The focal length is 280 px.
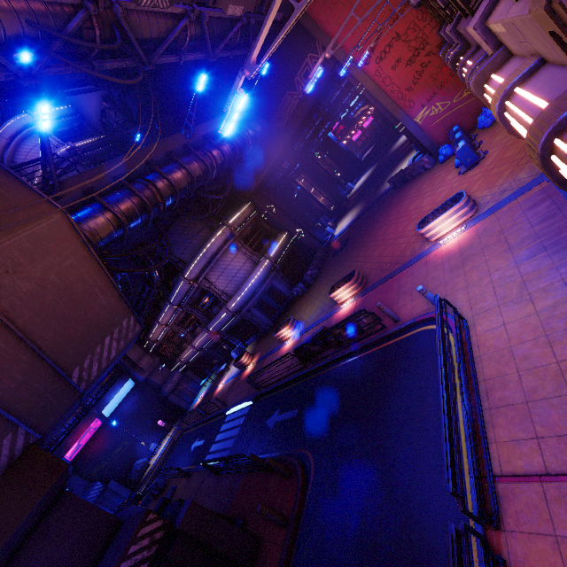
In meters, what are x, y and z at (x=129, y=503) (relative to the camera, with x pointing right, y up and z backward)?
(-12.18, -17.45, -22.47)

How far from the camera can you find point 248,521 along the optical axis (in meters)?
10.4

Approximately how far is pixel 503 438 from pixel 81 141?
130ft

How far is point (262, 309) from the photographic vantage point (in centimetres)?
2627

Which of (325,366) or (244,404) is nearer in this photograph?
(325,366)

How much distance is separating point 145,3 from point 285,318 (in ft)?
66.6

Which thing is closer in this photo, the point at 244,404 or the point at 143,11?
the point at 143,11

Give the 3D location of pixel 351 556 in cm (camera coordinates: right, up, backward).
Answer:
(159, -639, -663)

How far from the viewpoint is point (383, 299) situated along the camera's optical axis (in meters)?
12.9

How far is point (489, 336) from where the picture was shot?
7.18 m

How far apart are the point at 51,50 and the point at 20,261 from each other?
6076mm

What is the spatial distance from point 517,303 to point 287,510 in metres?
9.10

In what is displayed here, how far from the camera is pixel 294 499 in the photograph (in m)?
9.15

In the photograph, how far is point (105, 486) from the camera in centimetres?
2758

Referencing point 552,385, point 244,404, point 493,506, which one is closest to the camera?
point 493,506

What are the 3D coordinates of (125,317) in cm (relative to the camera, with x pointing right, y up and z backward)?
(-575, -124, -1031)

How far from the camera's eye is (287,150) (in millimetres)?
26453

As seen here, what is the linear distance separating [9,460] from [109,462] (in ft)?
99.5

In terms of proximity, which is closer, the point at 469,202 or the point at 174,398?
the point at 469,202

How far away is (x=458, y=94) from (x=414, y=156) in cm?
647

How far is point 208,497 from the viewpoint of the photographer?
14328mm

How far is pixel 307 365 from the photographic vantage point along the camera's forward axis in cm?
1483

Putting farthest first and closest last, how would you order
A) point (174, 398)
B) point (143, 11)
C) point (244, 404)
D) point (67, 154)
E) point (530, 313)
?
point (174, 398), point (67, 154), point (244, 404), point (143, 11), point (530, 313)
